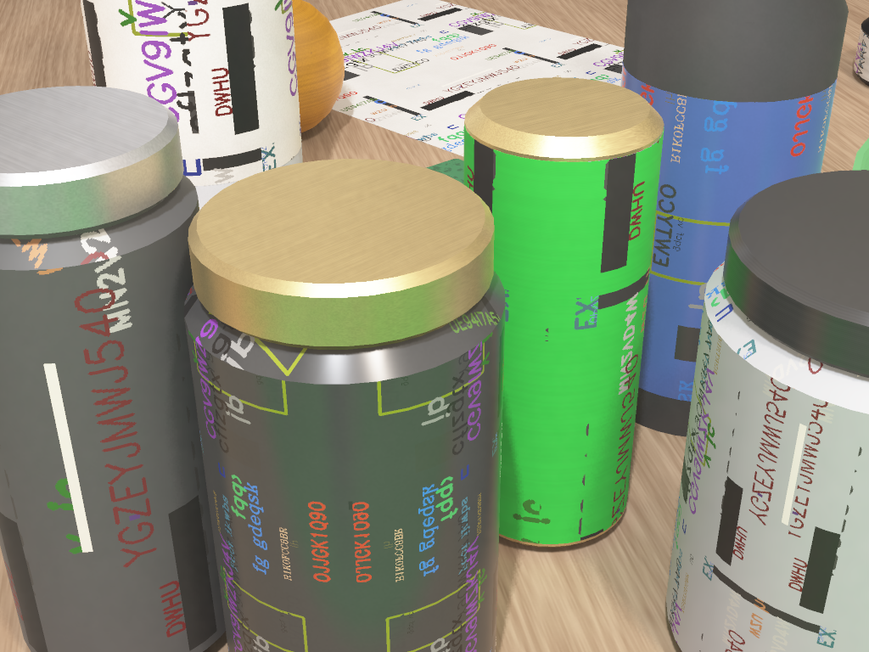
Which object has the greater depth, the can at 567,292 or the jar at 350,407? The can
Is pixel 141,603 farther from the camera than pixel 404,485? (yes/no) Yes
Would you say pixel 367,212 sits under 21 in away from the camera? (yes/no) Yes
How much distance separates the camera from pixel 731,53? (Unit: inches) 13.5 in
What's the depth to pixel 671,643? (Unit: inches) 12.9 in
